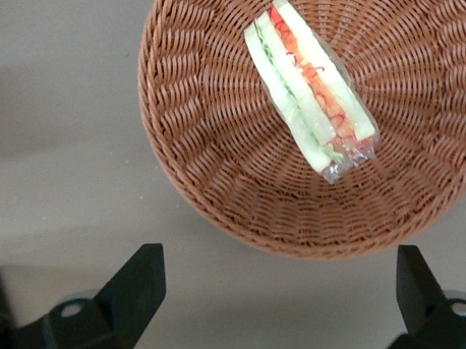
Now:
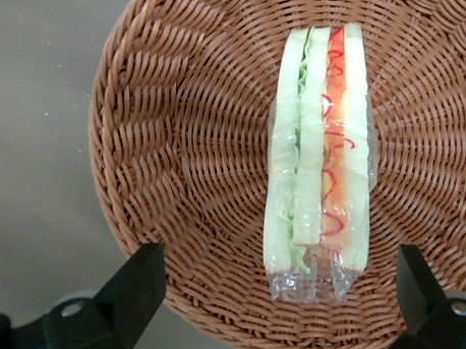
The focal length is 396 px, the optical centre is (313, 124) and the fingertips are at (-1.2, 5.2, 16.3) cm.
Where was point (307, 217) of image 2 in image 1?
[318, 124]
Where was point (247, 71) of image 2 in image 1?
[238, 77]
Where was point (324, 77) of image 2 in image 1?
[280, 43]
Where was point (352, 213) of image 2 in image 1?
[344, 105]
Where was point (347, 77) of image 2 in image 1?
[293, 32]
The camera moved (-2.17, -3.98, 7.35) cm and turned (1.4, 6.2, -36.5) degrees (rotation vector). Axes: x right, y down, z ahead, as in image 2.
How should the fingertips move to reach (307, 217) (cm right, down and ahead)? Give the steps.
Same point in image 1: (318, 124)
Lens distortion: small
Without the rotation = (318, 124) rotated by (-1.4, -6.2, 36.5) degrees = (274, 123)
Shift in y = 123 - 217 = -94 px
Pixels from centre = 123 - 124 = -1 px
Depth = (focal length * move down - pixels from centre * move ahead) / shift = (396 * (-3.98) - (-1) * 7.35) / (-94) = (-1576.08 - (-7.35)) / (-94) = -1568.73 / (-94) = 16.7 cm
Right of the camera = (x - centre x) * depth / focal length = (307 - 313) * 16.7 / 396 = -0.3 cm
Down from the camera = (y - centre y) * depth / focal length = (217 - 124) * 16.7 / 396 = 3.9 cm
From the fingertips = (right, down, depth) - fingertips = (-0.3, 3.9, 16.7) - (-1.2, 5.2, 16.3) = (0.9, -1.3, 0.4) cm
Is that point where the fingertips would close? maybe
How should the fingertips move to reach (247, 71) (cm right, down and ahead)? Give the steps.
Same point in image 1: (238, 77)
Lens distortion: small
Without the rotation = (238, 77) rotated by (-1.4, -6.2, 36.5) degrees = (237, 36)
Shift in y = 36 - 71 = -35 px
Pixels from centre = 36 - 124 = -88 px
Depth = (focal length * move down - pixels from centre * move ahead) / shift = (396 * (-3.98) - (-88) * 7.35) / (-35) = (-1576.08 - (-646.8)) / (-35) = -929.28 / (-35) = 26.6 cm
Right of the camera = (x - centre x) * depth / focal length = (247 - 313) * 26.6 / 396 = -4.4 cm
Down from the camera = (y - centre y) * depth / focal length = (71 - 124) * 26.6 / 396 = -3.6 cm
From the fingertips = (right, down, depth) - fingertips = (-4.4, -3.6, 26.6) - (-1.2, 5.2, 16.3) = (-3.2, -8.8, 10.3) cm
Is that point where the fingertips would close? no
